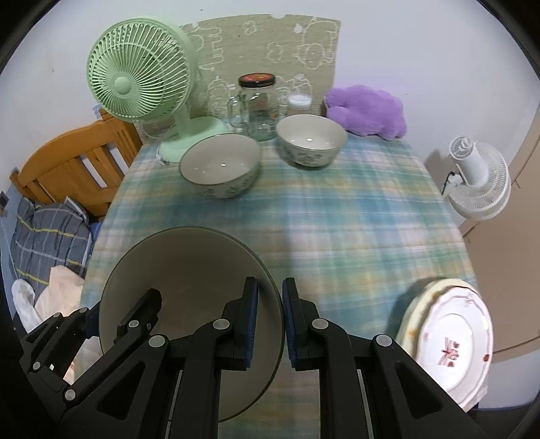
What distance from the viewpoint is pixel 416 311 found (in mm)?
184

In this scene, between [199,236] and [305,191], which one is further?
[305,191]

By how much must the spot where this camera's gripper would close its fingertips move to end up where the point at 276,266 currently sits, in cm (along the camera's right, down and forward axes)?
(1.0, 0.9, 13.8)

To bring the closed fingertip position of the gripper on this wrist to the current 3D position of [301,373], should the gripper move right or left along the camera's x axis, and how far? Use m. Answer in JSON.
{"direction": "right", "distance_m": 0.037}

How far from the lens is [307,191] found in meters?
0.334

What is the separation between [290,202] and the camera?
0.324 meters

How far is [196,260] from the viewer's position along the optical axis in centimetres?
14.1

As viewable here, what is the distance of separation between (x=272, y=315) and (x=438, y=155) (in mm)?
854

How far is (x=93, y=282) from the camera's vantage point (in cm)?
25.1

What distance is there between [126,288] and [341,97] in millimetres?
525

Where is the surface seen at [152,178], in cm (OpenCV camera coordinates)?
(-23.8, -10.9, 37.1)

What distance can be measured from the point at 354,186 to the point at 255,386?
0.338 m

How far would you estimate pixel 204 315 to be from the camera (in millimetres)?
147

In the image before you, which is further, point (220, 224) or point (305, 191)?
point (305, 191)

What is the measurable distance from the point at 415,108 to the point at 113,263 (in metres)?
0.825

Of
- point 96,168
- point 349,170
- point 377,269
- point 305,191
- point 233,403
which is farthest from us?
point 96,168

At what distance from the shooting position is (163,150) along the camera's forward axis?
399 millimetres

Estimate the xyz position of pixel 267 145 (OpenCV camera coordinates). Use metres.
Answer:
(-0.002, -0.180, 0.408)

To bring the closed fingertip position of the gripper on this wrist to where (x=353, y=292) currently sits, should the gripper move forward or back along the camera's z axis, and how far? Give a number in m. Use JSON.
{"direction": "forward", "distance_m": 0.115}

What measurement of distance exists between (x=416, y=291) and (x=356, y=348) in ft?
0.822

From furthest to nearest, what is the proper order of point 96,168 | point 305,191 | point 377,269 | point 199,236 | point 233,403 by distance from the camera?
point 96,168
point 305,191
point 377,269
point 199,236
point 233,403

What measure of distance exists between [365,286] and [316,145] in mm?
266

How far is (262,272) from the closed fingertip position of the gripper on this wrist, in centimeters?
2.1

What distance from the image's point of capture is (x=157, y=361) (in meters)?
0.054

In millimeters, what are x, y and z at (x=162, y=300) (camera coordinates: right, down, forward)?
(-82, 53, 140)

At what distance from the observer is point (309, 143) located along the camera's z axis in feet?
1.203
